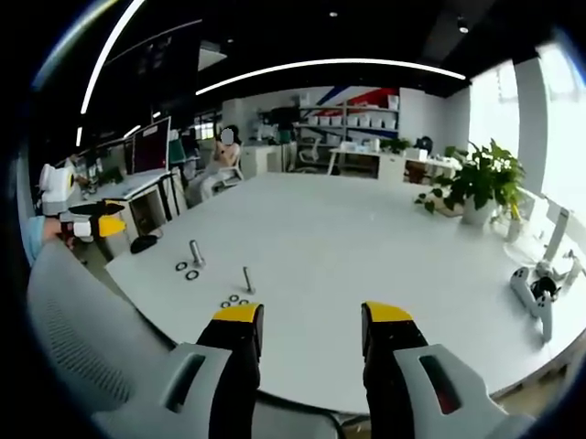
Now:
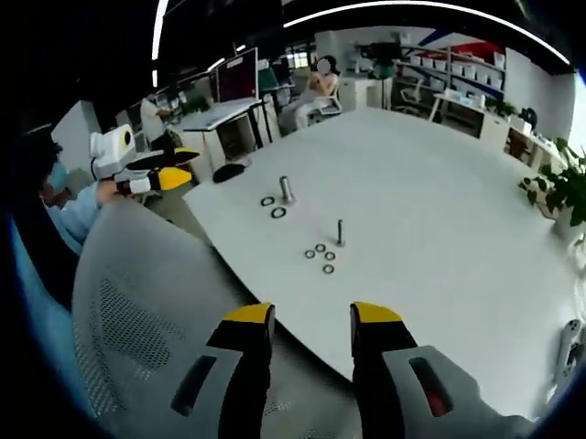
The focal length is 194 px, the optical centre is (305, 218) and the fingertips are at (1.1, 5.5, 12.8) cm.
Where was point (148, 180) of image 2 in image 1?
[89, 224]
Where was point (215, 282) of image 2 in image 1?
[146, 338]
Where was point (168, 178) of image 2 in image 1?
[106, 225]
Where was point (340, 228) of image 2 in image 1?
[246, 275]
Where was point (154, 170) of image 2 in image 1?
[94, 216]
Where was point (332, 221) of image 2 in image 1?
[240, 272]
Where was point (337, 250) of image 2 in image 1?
[249, 297]
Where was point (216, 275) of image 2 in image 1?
[146, 333]
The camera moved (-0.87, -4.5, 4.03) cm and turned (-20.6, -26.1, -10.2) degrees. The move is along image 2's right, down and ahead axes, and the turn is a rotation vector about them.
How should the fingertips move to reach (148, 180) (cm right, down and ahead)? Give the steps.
Match in image 1: (89, 224)
Lens distortion: too large to triangulate
Estimated depth ≈ 19.8 cm
Right of the camera ≈ -21.5 cm
Down from the camera ≈ -5.2 cm
From the fingertips = (right, down, depth) - fingertips = (-21.5, -5.2, 19.8) - (1.1, 5.5, 12.8) = (-22.6, -10.7, 7.0) cm
Between the fingers? no
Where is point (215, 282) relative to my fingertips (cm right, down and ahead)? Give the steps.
Match in image 1: (146, 338)
Lens distortion: too large to triangulate
Estimated depth ≈ 30.1 cm
Right of the camera ≈ -15.8 cm
Down from the camera ≈ 11.2 cm
From the fingertips = (right, down, depth) - fingertips = (-15.8, 11.2, 30.1) - (1.1, 5.5, 12.8) = (-16.9, 5.7, 17.3) cm
Between the fingers? no
